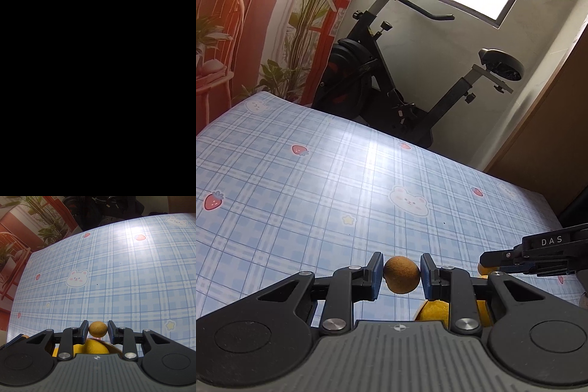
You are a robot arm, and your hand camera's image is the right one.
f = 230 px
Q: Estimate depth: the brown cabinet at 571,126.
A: 541 mm.
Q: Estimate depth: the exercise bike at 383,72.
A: 1018 mm.
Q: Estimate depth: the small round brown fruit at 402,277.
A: 128 mm.
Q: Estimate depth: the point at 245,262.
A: 197 mm.
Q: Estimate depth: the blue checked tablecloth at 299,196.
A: 289 mm.
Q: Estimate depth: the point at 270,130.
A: 357 mm.
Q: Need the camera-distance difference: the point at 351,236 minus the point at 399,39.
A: -861 mm.
